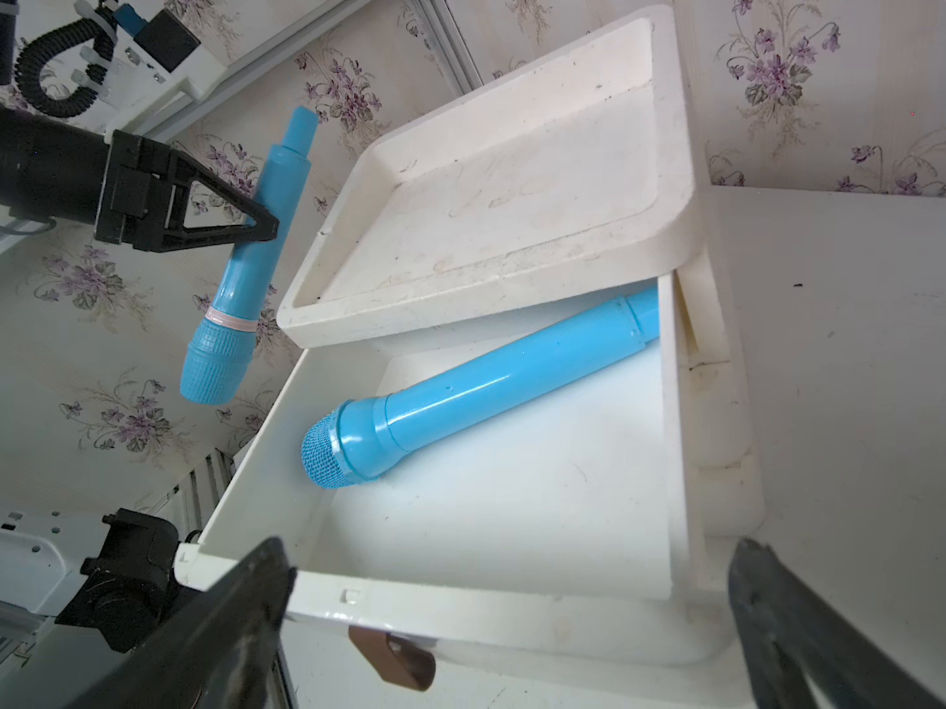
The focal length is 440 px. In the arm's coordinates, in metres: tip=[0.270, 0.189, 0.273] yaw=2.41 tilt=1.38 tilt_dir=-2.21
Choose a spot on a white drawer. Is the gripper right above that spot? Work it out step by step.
White drawer: pixel (482, 614)
Spot straight below the gripper: (580, 640)
Error right in the picture: about -0.031 m
Error up in the picture: about 0.010 m
Picture right, in the arm's axes = (cos(yaw), sin(yaw)) = (cos(2.41), sin(2.41)) = (-0.744, 0.668)
Picture up, in the arm's axes = (-sin(yaw), cos(yaw)) = (-0.668, -0.744)
Move = error right * picture right + error up * picture up = -0.031 * (-0.744, 0.668) + 0.010 * (-0.668, -0.744) = (0.016, -0.028) m
New position = tip + move = (0.270, 0.189) + (0.016, -0.028) = (0.286, 0.161) m
Distance to move = sqrt(0.016^2 + (-0.028)^2) = 0.032 m
Lined up (within 0.02 m)? 0.032 >= 0.02, so no
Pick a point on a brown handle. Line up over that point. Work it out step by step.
Brown handle: pixel (392, 658)
Spot straight below the gripper: (580, 640)
Error right in the picture: about -0.082 m
Error up in the picture: about 0.011 m (measured in the arm's xy plane; from this camera angle, the point appears below the landing spot)
Picture right, in the arm's axes = (cos(yaw), sin(yaw)) = (cos(2.41), sin(2.41)) = (-0.744, 0.668)
Picture up, in the arm's axes = (-sin(yaw), cos(yaw)) = (-0.668, -0.744)
Move = error right * picture right + error up * picture up = -0.082 * (-0.744, 0.668) + 0.011 * (-0.668, -0.744) = (0.054, -0.063) m
New position = tip + move = (0.270, 0.189) + (0.054, -0.063) = (0.324, 0.126) m
Distance to move = sqrt(0.054^2 + (-0.063)^2) = 0.083 m
Lined up before the move (within 0.02 m)? 0.083 >= 0.02, so no
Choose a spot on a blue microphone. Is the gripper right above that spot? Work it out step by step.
Blue microphone: pixel (482, 385)
Spot straight below the gripper: (580, 640)
Error right in the picture: about -0.050 m
Error up in the picture: about 0.131 m
Picture right, in the arm's axes = (cos(yaw), sin(yaw)) = (cos(2.41), sin(2.41)) = (-0.744, 0.668)
Picture up, in the arm's axes = (-sin(yaw), cos(yaw)) = (-0.668, -0.744)
Move = error right * picture right + error up * picture up = -0.050 * (-0.744, 0.668) + 0.131 * (-0.668, -0.744) = (-0.050, -0.131) m
New position = tip + move = (0.270, 0.189) + (-0.050, -0.131) = (0.220, 0.058) m
Distance to move = sqrt((-0.050)^2 + (-0.131)^2) = 0.140 m
Lined up (within 0.02 m)? 0.140 >= 0.02, so no
